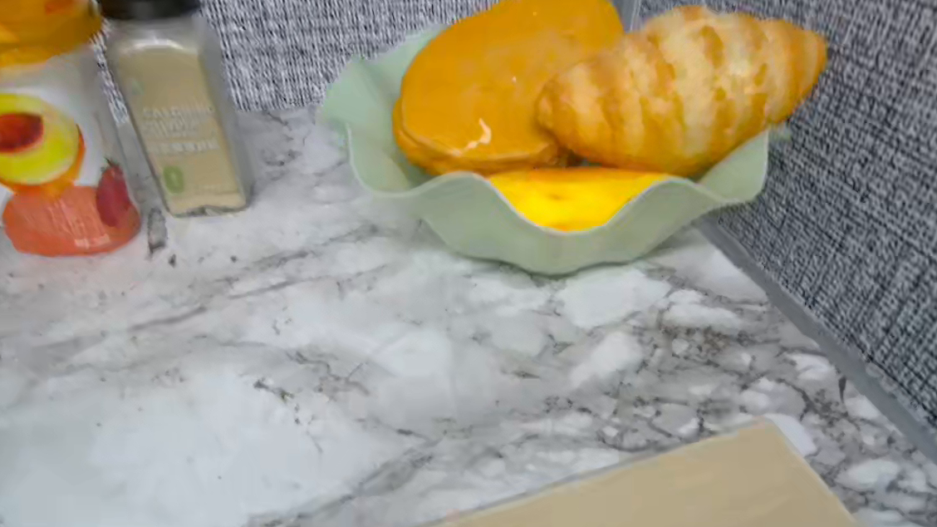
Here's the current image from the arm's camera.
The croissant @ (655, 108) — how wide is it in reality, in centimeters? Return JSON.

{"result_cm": 6.9}

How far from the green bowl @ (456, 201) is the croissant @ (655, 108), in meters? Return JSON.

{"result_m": 0.103}

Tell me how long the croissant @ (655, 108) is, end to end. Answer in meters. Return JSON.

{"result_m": 0.117}

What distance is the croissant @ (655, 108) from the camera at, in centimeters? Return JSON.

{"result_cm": 25.6}

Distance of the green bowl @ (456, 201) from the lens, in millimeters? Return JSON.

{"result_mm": 232}

